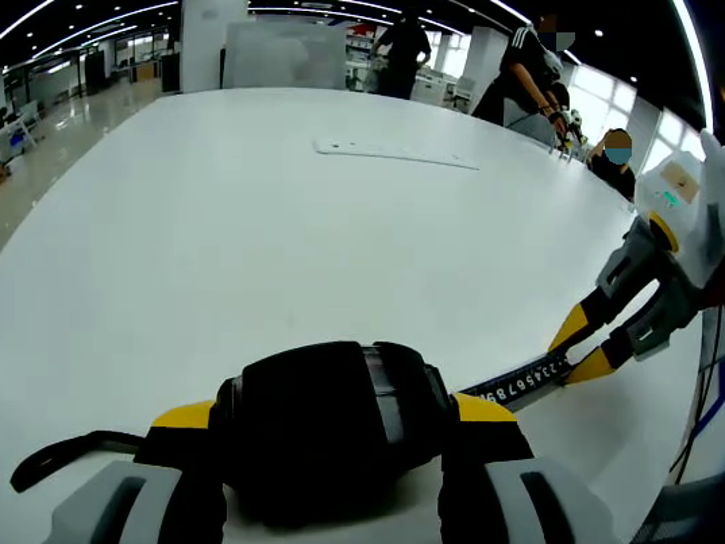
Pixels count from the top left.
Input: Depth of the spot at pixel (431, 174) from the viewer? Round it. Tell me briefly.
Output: Somewhere near 40 cm.
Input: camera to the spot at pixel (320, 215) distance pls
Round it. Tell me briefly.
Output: I'd say 27 cm.
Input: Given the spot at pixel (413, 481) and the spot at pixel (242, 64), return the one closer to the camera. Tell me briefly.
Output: It's the spot at pixel (413, 481).
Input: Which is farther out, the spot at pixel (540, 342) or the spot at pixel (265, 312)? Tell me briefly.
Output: The spot at pixel (540, 342) lies farther out.
